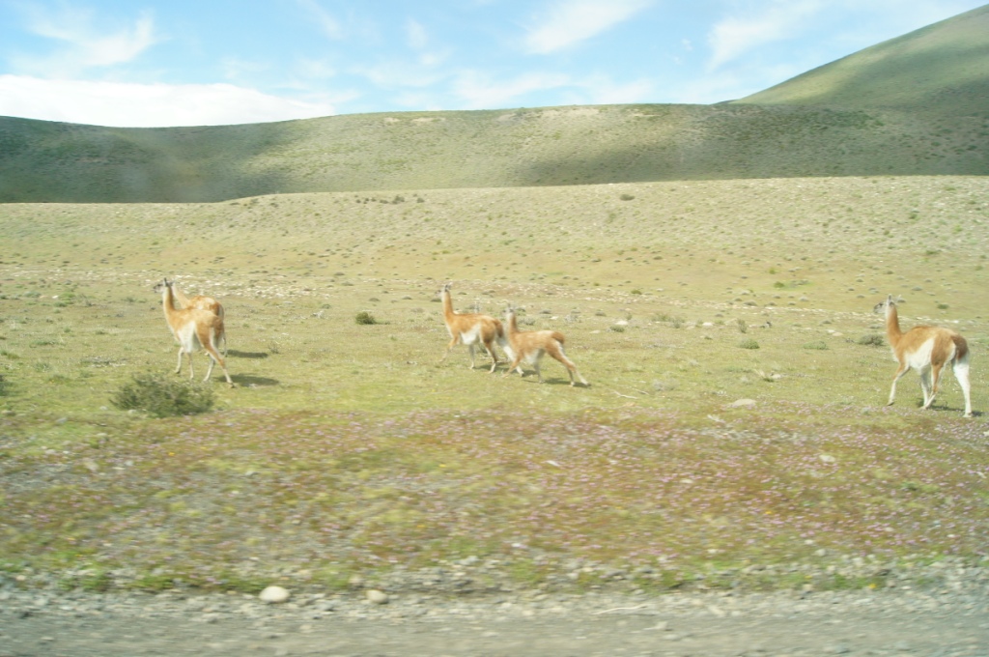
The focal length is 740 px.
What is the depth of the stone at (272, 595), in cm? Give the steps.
Edge pixels: (258, 594), (290, 594)
Actual span ~ 19.7 cm
Span in pixels = 290 - 258 = 32 px
Distance from the camera = focal length * actual span / span in pixels = 740 * 19.7 / 32 = 455.6 cm
